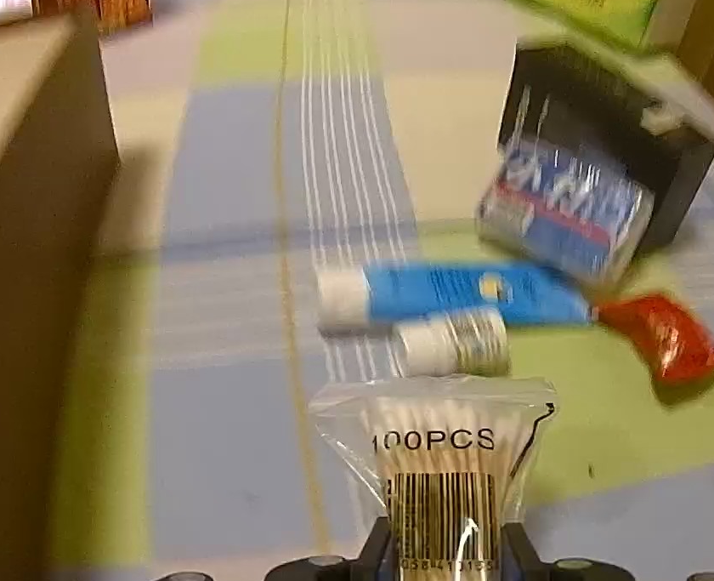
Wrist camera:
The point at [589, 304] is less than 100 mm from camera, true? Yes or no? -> No.
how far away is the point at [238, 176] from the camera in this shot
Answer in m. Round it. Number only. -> 0.38
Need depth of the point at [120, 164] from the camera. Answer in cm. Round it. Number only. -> 38
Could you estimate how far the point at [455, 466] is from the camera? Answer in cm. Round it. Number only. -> 13
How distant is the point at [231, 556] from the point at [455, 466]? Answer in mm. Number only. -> 126
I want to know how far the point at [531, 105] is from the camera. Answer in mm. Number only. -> 355
